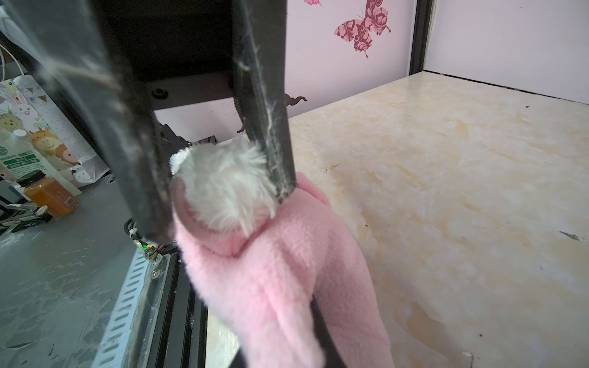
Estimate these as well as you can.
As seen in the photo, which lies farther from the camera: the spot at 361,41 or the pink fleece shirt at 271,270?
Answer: spot at 361,41
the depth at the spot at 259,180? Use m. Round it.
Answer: 0.08
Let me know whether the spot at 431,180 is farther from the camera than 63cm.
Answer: no
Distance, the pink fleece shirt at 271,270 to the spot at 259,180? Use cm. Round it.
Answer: 3
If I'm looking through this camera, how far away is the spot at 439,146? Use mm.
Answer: 380
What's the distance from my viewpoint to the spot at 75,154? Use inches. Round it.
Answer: 22
